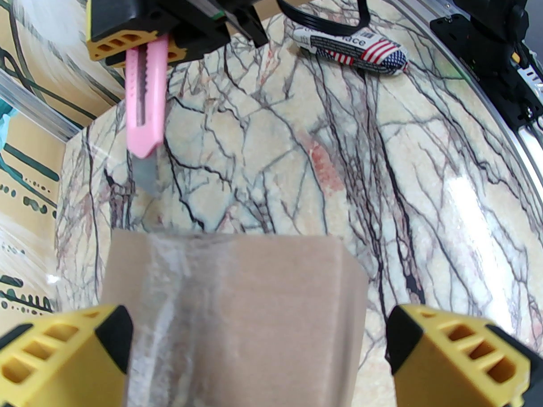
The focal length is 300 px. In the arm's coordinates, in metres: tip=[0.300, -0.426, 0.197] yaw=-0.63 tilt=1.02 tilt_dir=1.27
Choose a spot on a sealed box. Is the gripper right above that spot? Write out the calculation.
Sealed box: pixel (267, 307)
Going straight down, the gripper lands at: (265, 315)
Offset right in the image ≈ 0.001 m
Offset up in the image ≈ 0.003 m
Image right, in the arm's axes = (cos(yaw), sin(yaw)) = (cos(-0.63), sin(-0.63)) = (0.808, -0.589)
Image up, in the arm's axes = (-sin(yaw), cos(yaw)) = (0.589, 0.808)
Move = offset right × image right + offset up × image up = 0.001 × (0.808, -0.589) + 0.003 × (0.589, 0.808) = (0.003, 0.002) m
New position = tip + move = (0.300, -0.426) + (0.003, 0.002) = (0.303, -0.424) m
Distance to move = √(0.003² + 0.002²) = 0.004 m
Lined up (within 0.02 m)? 0.004 < 0.02, so yes
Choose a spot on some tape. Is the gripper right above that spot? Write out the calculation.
Tape: pixel (165, 280)
Going straight down, the gripper lands at: (265, 315)
Offset right in the image ≈ -0.048 m
Offset up in the image ≈ 0.015 m
Image right, in the arm's axes = (cos(yaw), sin(yaw)) = (cos(-0.63), sin(-0.63)) = (0.808, -0.589)
Image up, in the arm's axes = (-sin(yaw), cos(yaw)) = (0.589, 0.808)
Move = offset right × image right + offset up × image up = -0.048 × (0.808, -0.589) + 0.015 × (0.589, 0.808) = (-0.030, 0.040) m
New position = tip + move = (0.300, -0.426) + (-0.030, 0.040) = (0.270, -0.386) m
Distance to move = √((-0.030)² + 0.040²) = 0.050 m
Lined up (within 0.02 m)? 0.050 ≥ 0.02, so no
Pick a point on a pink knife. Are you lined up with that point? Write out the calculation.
Pink knife: pixel (142, 102)
Going straight down, the gripper lands at: (265, 315)
Offset right in the image ≈ -0.056 m
Offset up in the image ≈ 0.104 m
Image right, in the arm's axes = (cos(yaw), sin(yaw)) = (cos(-0.63), sin(-0.63)) = (0.808, -0.589)
Image up, in the arm's axes = (-sin(yaw), cos(yaw)) = (0.589, 0.808)
Move = offset right × image right + offset up × image up = -0.056 × (0.808, -0.589) + 0.104 × (0.589, 0.808) = (0.016, 0.117) m
New position = tip + move = (0.300, -0.426) + (0.016, 0.117) = (0.316, -0.309) m
Distance to move = √(0.016² + 0.117²) = 0.118 m
Lined up (within 0.02 m)? 0.118 ≥ 0.02, so no
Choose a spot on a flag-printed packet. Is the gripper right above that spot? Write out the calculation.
Flag-printed packet: pixel (357, 50)
Going straight down, the gripper lands at: (265, 315)
Offset right in the image ≈ 0.068 m
Offset up in the image ≈ 0.275 m
Image right, in the arm's axes = (cos(yaw), sin(yaw)) = (cos(-0.63), sin(-0.63)) = (0.808, -0.589)
Image up, in the arm's axes = (-sin(yaw), cos(yaw)) = (0.589, 0.808)
Move = offset right × image right + offset up × image up = 0.068 × (0.808, -0.589) + 0.275 × (0.589, 0.808) = (0.217, 0.182) m
New position = tip + move = (0.300, -0.426) + (0.217, 0.182) = (0.517, -0.244) m
Distance to move = √(0.217² + 0.182²) = 0.283 m
Lined up (within 0.02 m)? 0.283 ≥ 0.02, so no
